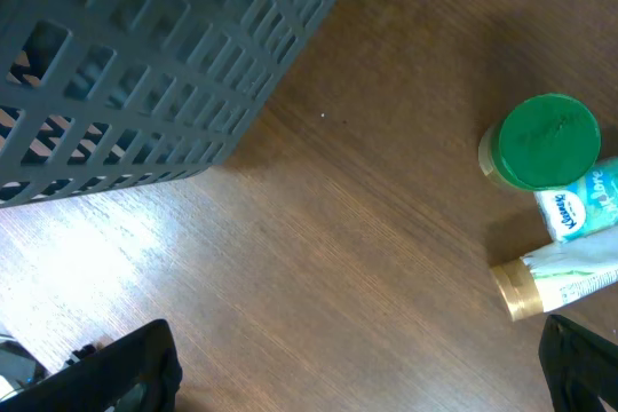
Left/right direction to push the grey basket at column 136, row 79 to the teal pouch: right.
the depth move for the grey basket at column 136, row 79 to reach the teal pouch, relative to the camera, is farther
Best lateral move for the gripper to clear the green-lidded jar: left.
